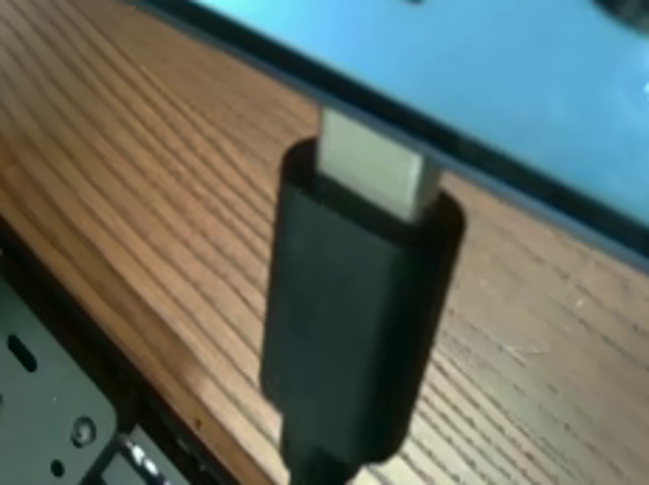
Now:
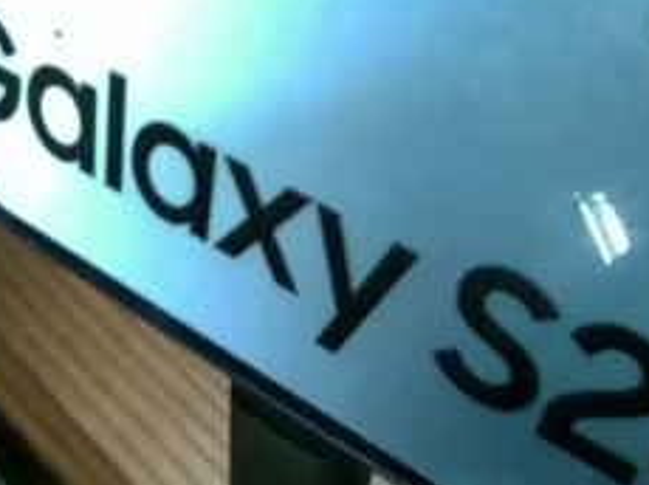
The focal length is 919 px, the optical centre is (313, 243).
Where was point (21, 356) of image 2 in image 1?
[77, 225]
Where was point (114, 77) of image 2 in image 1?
out of view
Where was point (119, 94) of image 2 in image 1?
out of view
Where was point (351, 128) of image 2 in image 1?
out of view
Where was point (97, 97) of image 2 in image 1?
out of view
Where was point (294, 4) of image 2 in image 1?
out of view
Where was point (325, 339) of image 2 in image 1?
out of view
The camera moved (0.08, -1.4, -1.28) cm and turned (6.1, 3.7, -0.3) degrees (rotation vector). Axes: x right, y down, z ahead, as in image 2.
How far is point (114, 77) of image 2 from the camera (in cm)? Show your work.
In image 1: out of view, so can't triangulate
Estimated depth ≈ 6.0 cm
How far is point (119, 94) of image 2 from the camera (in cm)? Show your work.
In image 1: out of view, so can't triangulate
Estimated depth ≈ 6.0 cm
